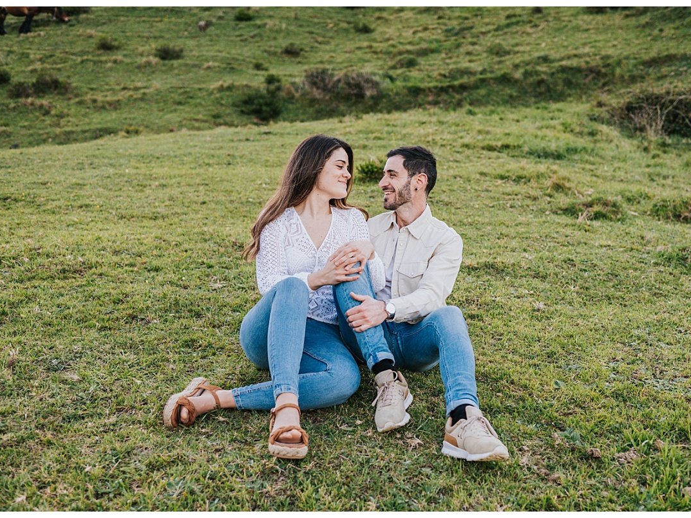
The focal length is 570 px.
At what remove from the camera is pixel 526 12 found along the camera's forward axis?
91.2 feet

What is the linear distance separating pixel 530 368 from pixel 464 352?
4.04ft

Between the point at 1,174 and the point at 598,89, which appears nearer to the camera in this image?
the point at 1,174

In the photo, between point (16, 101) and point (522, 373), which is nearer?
point (522, 373)

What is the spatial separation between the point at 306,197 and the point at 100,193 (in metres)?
6.80

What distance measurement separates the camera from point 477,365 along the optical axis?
15.6 feet

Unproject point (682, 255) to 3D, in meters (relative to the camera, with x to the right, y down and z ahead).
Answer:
(4.48, -0.04, 7.53)

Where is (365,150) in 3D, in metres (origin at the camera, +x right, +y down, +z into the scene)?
(0.45, -2.45, 12.90)

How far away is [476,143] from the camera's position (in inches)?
534

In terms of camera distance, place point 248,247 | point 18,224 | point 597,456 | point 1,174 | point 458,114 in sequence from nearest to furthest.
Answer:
point 597,456 < point 248,247 < point 18,224 < point 1,174 < point 458,114

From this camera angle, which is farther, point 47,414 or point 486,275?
point 486,275

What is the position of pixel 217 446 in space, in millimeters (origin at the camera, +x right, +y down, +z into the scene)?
(-800, 1175, 3604)

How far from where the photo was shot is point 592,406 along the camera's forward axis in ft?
13.5

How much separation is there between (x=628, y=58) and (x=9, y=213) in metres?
20.3

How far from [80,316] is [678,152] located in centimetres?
1405

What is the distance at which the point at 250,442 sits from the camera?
366 centimetres

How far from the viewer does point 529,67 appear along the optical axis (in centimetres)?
2059

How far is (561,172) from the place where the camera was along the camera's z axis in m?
11.2

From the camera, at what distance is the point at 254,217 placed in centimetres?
908

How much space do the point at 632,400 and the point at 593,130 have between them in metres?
12.3

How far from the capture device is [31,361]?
468cm

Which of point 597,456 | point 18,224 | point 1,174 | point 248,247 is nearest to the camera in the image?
point 597,456

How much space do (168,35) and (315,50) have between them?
6640mm
